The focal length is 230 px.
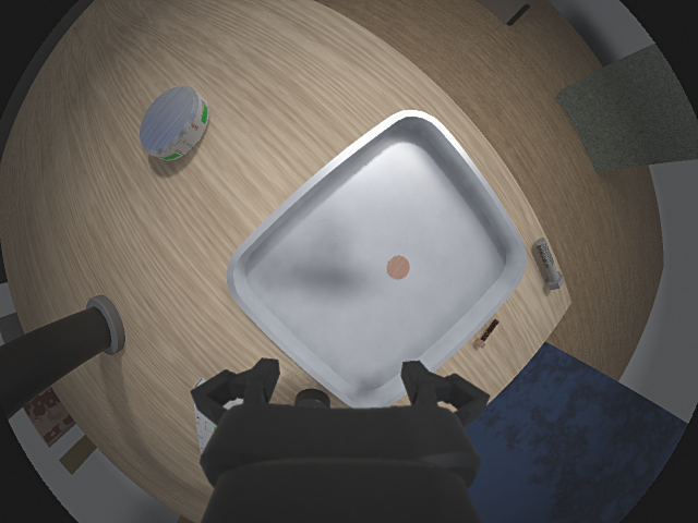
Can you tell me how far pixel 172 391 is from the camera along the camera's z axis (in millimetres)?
227

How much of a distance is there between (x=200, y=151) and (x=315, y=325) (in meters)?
0.224

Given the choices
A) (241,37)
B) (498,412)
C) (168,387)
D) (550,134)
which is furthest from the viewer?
(550,134)

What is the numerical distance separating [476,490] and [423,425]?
1.818 ft

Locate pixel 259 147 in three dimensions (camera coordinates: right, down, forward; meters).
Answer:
(-0.090, -0.114, 0.204)

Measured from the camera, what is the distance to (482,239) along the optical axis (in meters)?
0.227

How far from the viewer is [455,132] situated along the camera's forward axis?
21.5 cm

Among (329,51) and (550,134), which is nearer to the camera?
(329,51)

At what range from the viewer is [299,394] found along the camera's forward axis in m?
0.228

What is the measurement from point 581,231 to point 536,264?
1.720 m

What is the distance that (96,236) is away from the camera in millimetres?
194

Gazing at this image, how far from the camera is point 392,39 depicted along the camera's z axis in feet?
2.911

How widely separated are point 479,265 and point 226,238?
26.8 centimetres

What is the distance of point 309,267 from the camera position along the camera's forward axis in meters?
0.218

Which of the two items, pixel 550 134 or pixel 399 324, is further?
pixel 550 134

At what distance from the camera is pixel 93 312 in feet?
0.568

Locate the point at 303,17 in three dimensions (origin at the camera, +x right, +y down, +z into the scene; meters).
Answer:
(-0.059, -0.320, 0.183)
